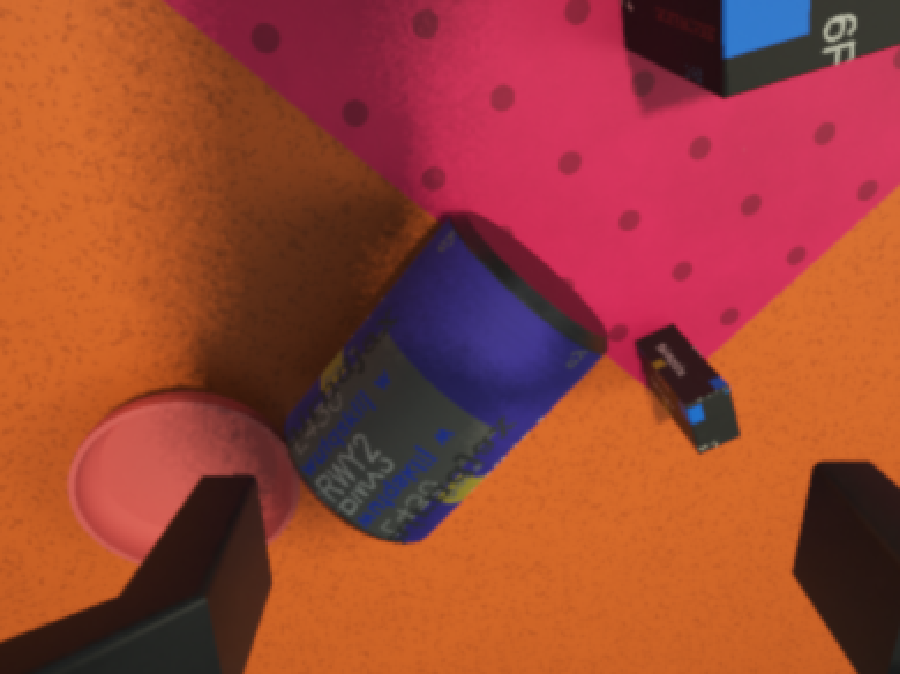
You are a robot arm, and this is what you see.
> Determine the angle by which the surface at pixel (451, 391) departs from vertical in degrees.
67
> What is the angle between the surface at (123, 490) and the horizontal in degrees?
2
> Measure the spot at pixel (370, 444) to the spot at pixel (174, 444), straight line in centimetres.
10.7
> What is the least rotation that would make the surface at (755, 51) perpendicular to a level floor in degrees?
90
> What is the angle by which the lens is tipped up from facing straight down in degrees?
32
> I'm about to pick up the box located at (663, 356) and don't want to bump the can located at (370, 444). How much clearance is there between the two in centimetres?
4.5
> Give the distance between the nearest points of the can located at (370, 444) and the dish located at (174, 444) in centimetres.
1.0
